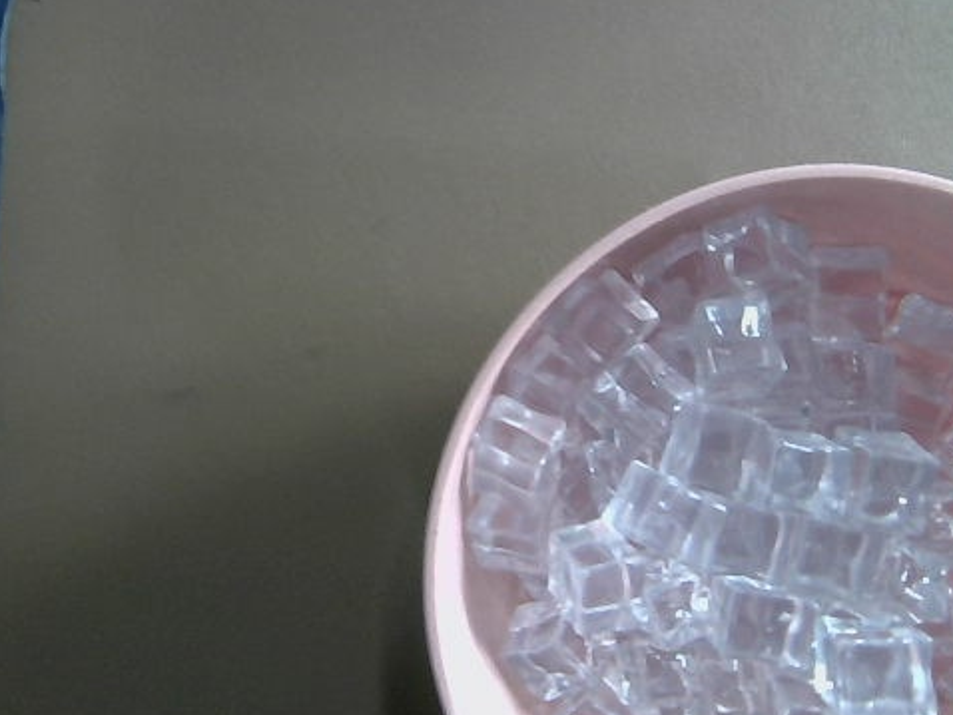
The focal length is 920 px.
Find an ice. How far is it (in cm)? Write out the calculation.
Pixel: (760, 620)
Edge pixels: (715, 613), (813, 631)
Apparent span = sqrt((813 - 715)^2 + (631 - 613)^2) = 100 px
Physical span ≈ 2.9 cm
Depth = focal length * physical span / apparent span = 920 * 2.9 / 100 = 26.7 cm
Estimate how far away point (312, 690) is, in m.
0.32
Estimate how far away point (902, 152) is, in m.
0.33
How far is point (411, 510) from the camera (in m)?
0.32
